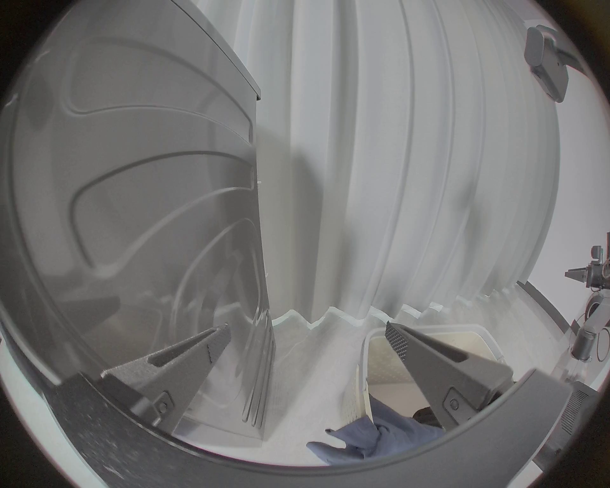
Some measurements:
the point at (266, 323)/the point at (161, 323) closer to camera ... The point at (161, 323)
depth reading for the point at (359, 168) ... 51.2 centimeters
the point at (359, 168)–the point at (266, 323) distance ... 56.8 centimeters
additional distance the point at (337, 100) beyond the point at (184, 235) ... 23.4 centimeters
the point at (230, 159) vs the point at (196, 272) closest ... The point at (196, 272)
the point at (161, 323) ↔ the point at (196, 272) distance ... 6.0 centimeters
